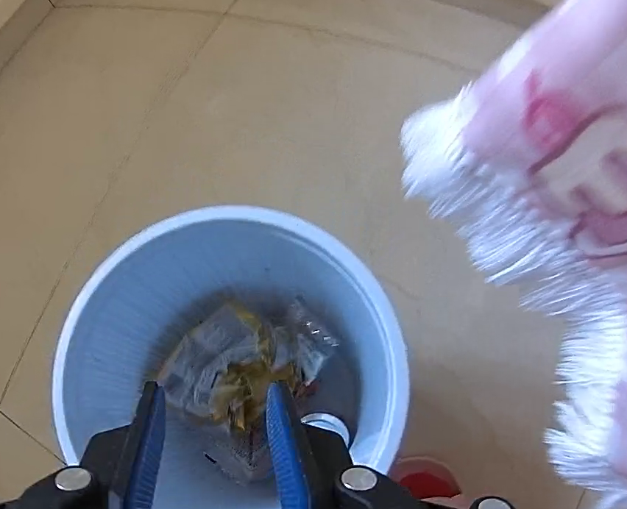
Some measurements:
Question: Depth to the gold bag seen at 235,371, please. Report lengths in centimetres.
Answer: 42.1 cm.

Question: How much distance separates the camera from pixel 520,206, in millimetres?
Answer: 102 mm.

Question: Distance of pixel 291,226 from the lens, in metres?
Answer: 0.303 m.

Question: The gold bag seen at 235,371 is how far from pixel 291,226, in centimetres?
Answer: 18.6 cm.

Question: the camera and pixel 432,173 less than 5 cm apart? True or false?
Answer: False.

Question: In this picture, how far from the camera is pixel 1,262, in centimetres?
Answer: 61.4 cm.

